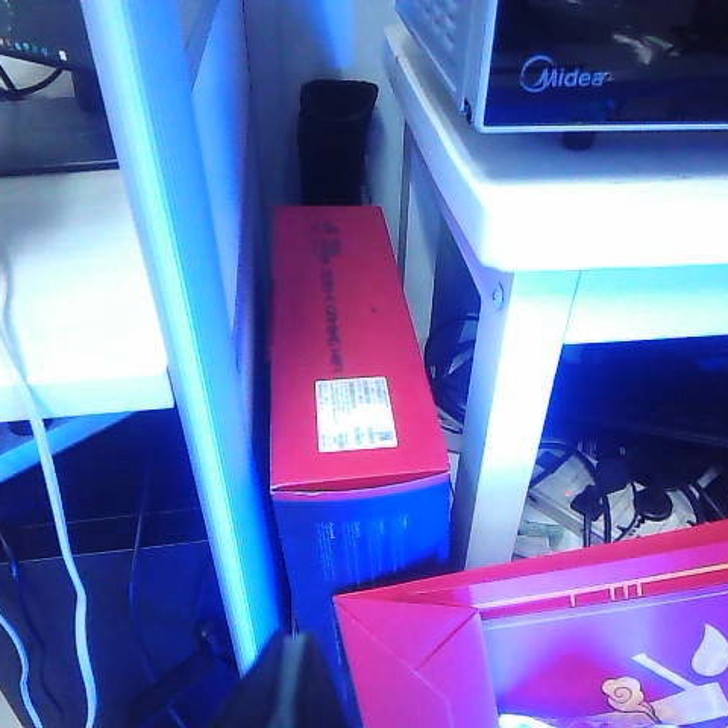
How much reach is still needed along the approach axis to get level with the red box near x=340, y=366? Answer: approx. 36.0 centimetres
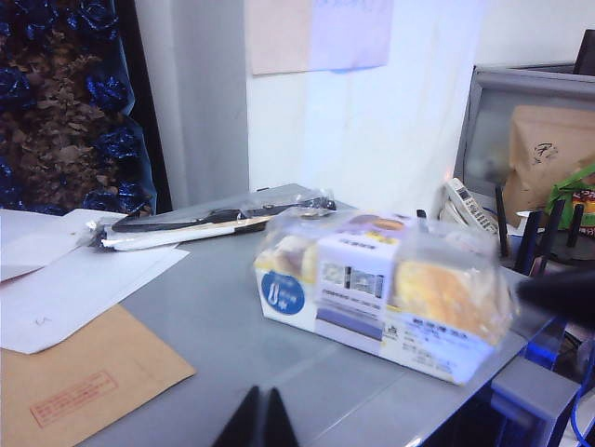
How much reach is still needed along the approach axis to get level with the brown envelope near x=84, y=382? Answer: approx. 8.1 centimetres
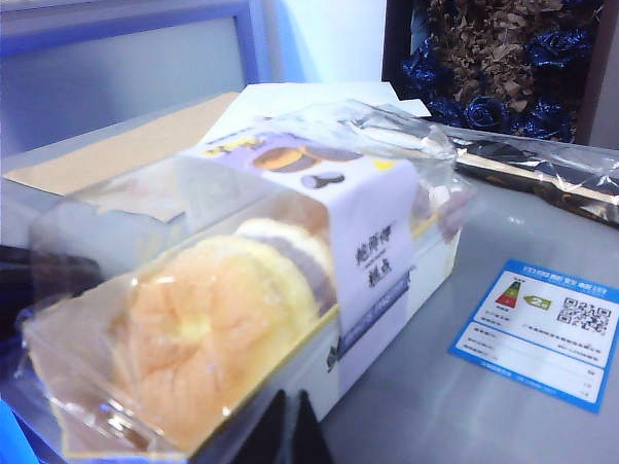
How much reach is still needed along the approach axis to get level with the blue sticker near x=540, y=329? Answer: approx. 5.9 centimetres
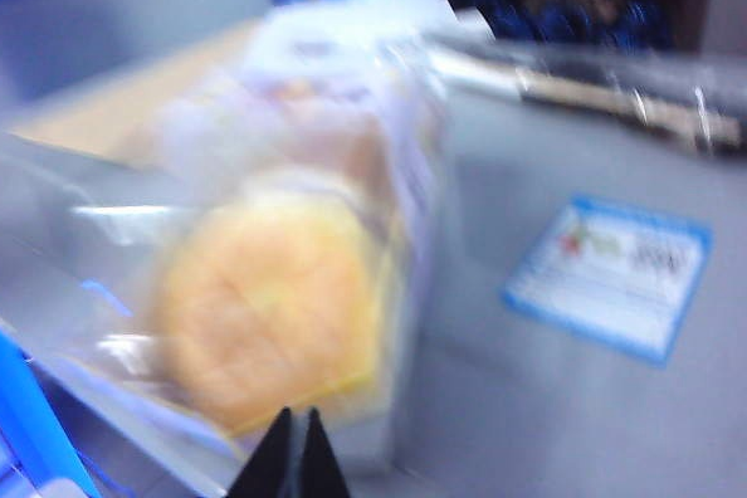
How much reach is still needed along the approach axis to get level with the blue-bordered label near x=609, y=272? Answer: approx. 7.9 centimetres
